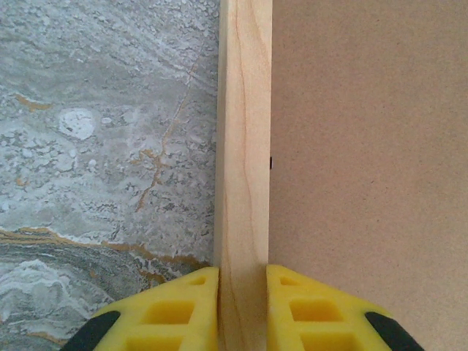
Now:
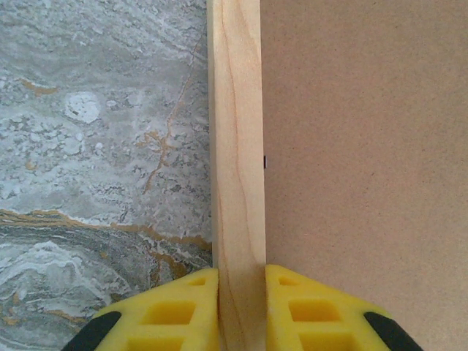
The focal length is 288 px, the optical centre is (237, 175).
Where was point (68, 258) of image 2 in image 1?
[55, 277]
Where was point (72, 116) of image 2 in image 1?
[66, 132]
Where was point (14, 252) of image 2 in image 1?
[0, 271]
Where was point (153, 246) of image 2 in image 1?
[144, 265]
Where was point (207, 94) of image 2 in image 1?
[202, 113]
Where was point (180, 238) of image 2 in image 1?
[172, 257]
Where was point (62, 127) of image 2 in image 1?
[55, 143]
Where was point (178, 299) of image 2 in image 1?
on the gripper
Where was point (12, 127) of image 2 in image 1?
[4, 142]
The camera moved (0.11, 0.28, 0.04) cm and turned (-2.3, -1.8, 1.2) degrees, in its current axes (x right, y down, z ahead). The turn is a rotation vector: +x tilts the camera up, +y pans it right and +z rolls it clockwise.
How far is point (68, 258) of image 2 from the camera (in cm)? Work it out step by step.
In image 1: (55, 277)
Lens distortion: small
Without the rotation = (55, 277) rotated by (2.3, 1.8, -1.2) degrees = (72, 266)
Parallax in y = 266 - 258 = 8 px, too small to triangulate
Depth ≈ 9.1 cm
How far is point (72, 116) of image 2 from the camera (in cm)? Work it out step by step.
In image 1: (66, 132)
Lens distortion: small
Without the rotation = (66, 132) rotated by (2.3, 1.8, -1.2) degrees = (76, 124)
Parallax in y = 124 - 116 = 8 px, too small to triangulate
Depth ≈ 9.1 cm
